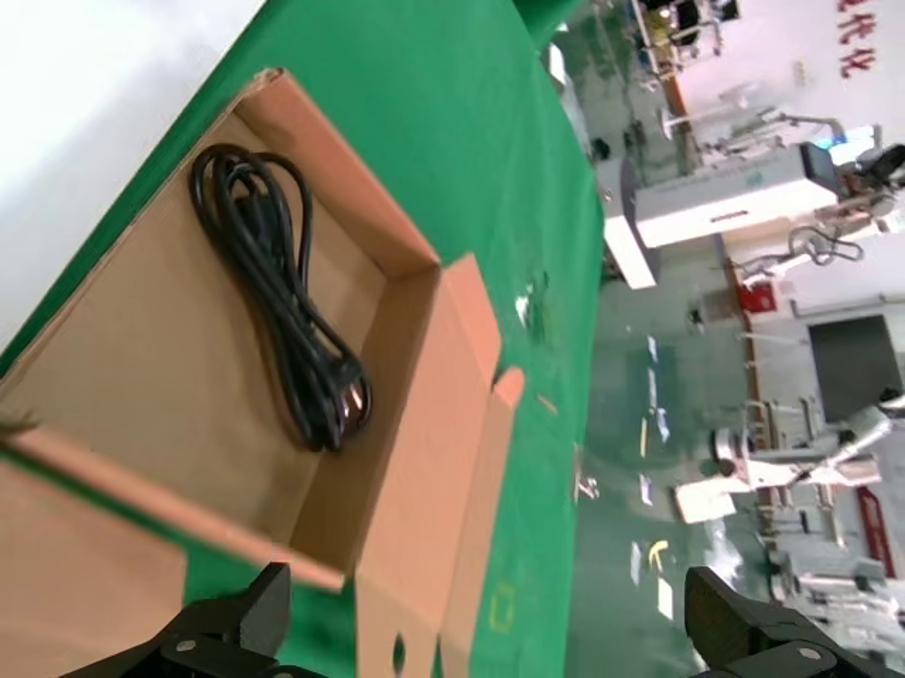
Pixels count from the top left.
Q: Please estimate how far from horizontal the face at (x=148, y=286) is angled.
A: About 4°.
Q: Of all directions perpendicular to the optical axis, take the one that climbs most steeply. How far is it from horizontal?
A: About 57°.
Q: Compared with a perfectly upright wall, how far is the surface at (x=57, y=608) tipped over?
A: About 70°.
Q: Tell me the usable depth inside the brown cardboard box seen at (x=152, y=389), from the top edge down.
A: About 5.4 cm.
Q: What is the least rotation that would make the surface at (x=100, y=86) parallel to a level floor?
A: About 1°.
